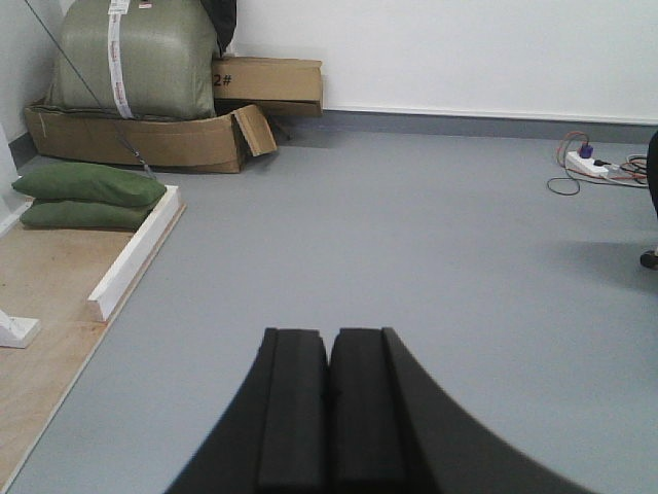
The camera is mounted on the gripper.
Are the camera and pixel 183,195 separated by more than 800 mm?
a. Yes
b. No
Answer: a. Yes
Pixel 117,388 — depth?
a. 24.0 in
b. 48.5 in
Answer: b. 48.5 in
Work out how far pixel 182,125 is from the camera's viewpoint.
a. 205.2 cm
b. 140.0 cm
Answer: a. 205.2 cm
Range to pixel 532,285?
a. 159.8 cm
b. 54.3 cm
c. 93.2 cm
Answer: a. 159.8 cm
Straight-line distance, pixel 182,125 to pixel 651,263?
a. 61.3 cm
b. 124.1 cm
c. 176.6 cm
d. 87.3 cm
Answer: c. 176.6 cm
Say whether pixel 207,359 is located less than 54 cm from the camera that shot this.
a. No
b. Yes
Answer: a. No
